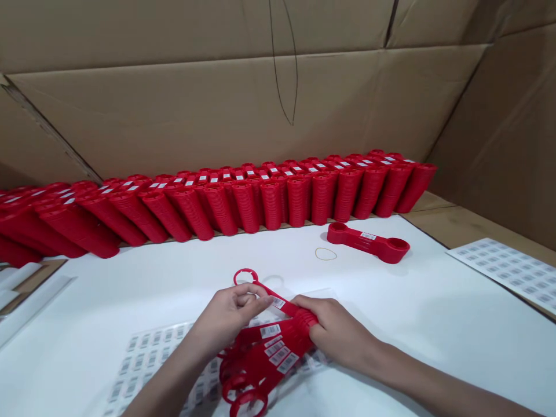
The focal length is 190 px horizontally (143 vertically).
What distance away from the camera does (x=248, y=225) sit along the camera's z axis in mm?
466

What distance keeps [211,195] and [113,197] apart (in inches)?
7.21

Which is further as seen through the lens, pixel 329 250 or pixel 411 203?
pixel 411 203

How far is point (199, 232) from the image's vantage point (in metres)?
0.459

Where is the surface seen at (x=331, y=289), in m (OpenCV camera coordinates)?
(0.093, 0.186, 0.330)

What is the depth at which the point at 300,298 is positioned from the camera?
0.848 feet

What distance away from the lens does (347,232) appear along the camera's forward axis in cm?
39.3

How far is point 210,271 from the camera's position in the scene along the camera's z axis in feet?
1.293

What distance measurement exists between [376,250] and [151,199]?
1.523 feet

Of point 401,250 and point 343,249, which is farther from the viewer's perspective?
point 343,249

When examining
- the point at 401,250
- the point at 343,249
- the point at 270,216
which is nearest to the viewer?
the point at 401,250

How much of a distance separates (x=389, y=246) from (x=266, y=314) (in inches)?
10.33

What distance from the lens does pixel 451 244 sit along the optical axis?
0.408 meters

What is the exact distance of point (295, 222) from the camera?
19.19 inches

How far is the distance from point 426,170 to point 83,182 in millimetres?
823

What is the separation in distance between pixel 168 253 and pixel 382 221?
54.3 centimetres

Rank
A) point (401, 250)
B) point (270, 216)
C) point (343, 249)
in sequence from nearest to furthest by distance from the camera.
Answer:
point (401, 250), point (343, 249), point (270, 216)

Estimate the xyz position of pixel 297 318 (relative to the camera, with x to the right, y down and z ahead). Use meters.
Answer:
(0.025, 0.188, 0.246)

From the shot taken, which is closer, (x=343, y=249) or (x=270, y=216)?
(x=343, y=249)

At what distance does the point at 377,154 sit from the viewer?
514mm

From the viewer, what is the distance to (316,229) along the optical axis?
0.483 m

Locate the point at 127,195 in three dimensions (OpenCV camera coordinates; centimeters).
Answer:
(-30.1, -3.5, 36.5)

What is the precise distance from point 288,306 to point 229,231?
0.272 meters
